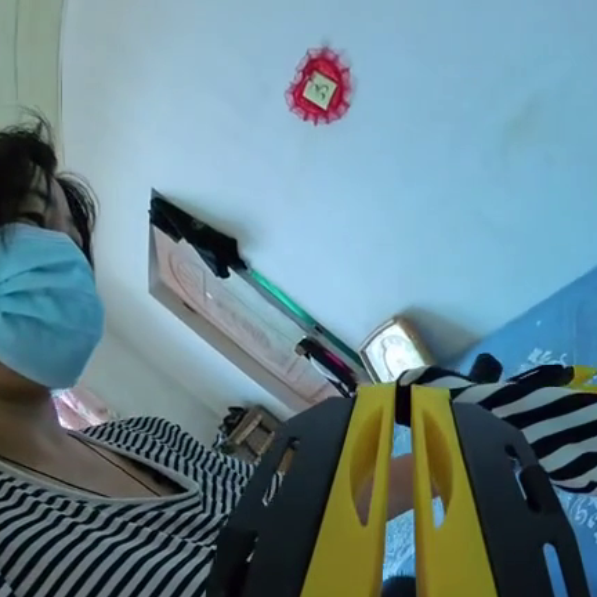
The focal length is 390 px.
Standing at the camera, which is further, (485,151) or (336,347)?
(336,347)

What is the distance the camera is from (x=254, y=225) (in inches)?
95.00

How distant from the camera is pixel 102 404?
437.9 centimetres

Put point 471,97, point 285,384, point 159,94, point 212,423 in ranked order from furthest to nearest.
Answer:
point 212,423
point 285,384
point 159,94
point 471,97

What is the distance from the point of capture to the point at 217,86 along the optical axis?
6.386 ft

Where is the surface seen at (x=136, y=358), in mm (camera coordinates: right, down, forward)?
(-2070, 658, 4779)

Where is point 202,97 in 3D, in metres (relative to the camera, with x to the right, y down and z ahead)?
(-0.558, -1.100, 2.047)

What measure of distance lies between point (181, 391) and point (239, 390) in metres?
1.114

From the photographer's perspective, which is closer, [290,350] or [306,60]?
[306,60]

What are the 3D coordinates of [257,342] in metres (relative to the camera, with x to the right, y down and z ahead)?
(-0.351, 0.357, 3.338)

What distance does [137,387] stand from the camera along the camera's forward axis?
15.105 feet

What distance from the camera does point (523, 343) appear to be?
1.402m

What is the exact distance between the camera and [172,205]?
2.764 meters

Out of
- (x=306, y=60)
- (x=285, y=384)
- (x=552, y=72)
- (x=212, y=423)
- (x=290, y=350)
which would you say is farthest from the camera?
(x=212, y=423)

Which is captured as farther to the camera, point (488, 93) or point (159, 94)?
point (159, 94)

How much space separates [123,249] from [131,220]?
0.482 m

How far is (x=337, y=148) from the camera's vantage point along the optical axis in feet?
5.796

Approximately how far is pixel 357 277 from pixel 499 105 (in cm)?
117.0

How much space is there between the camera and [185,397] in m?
4.671

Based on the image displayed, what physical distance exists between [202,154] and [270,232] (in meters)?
0.629

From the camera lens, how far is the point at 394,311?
7.021 feet

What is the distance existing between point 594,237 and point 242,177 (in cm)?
179.9

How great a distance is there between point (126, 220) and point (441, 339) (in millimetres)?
2725
